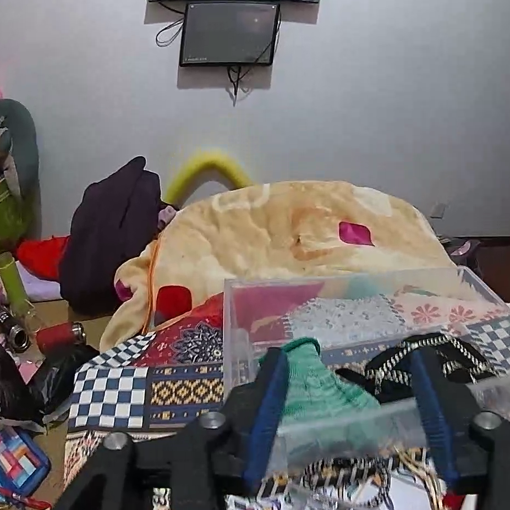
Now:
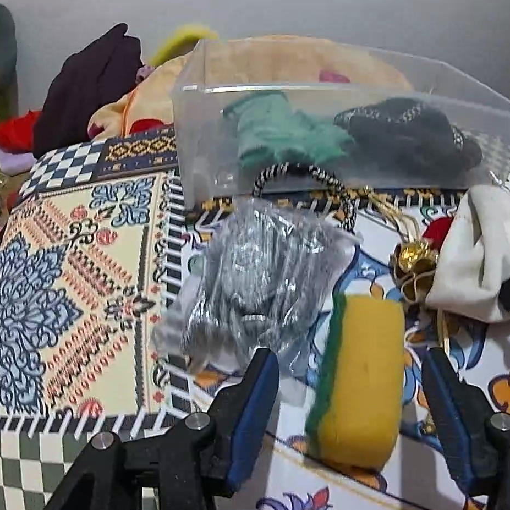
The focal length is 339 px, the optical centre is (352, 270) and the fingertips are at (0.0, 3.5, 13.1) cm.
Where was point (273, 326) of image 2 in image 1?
out of view
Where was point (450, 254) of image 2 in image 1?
out of view
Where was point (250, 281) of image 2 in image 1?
out of view
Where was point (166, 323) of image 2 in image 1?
out of view
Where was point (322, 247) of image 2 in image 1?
out of view
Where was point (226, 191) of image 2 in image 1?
[279, 470]
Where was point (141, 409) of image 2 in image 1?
out of view
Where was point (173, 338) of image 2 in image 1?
out of view
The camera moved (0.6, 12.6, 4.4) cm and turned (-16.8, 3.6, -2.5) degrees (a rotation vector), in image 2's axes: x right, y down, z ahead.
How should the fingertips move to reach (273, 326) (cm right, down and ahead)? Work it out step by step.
Same point in image 1: out of view, so can't triangulate
Depth by eye ≈ 13.3 cm
Right of the camera = (x − centre x) × depth / focal length = (273 − 352) × 13.3 / 339 = -3.1 cm
Down from the camera = (y − centre y) × depth / focal length = (326 − 270) × 13.3 / 339 = 2.2 cm
From the fingertips = (right, down, depth) − fingertips = (-3.1, 2.2, 13.3) − (0.0, 3.5, 13.1) = (-3.1, -1.3, 0.2) cm
Is that point where the fingertips would close? maybe
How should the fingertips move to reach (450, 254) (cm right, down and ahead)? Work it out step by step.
Same point in image 1: out of view, so can't triangulate
Depth by eye ≈ 16.5 cm
Right of the camera = (x − centre x) × depth / focal length = (450 − 352) × 16.5 / 339 = 4.8 cm
Down from the camera = (y − centre y) × depth / focal length = (254 − 270) × 16.5 / 339 = -0.8 cm
From the fingertips = (right, down, depth) − fingertips = (4.8, -0.8, 16.5) − (0.0, 3.5, 13.1) = (4.8, -4.3, 3.4) cm
Is that point where the fingertips would close? no
